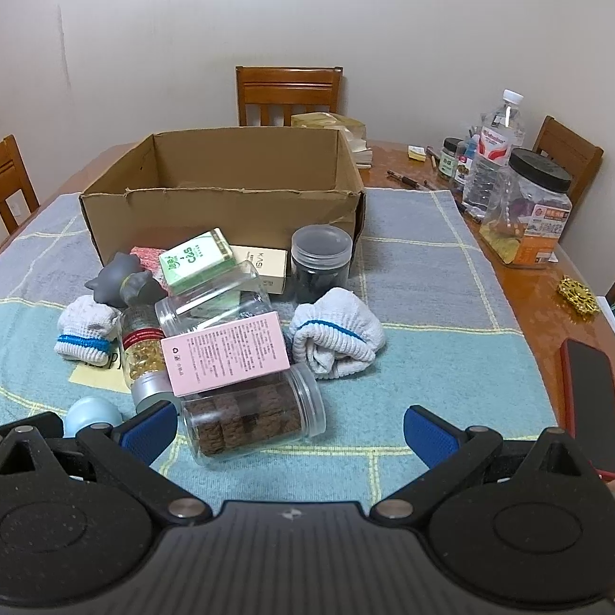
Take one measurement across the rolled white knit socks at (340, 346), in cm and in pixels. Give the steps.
Actual size ≈ 6.8 cm
Edge pixels: (317, 300), (354, 374)
Apparent size = √((354 - 317)² + (374 - 300)²) = 83 px
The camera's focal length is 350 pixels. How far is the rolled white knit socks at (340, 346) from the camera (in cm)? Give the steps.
Distance from the camera = focal length · actual size / apparent size = 350 · 6.8 / 83 = 28.7 cm
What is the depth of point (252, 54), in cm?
101.5
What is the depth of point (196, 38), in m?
0.955
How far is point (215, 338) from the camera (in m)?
0.223
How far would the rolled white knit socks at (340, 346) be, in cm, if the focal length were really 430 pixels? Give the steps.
Distance from the camera = focal length · actual size / apparent size = 430 · 6.8 / 83 = 35.2 cm
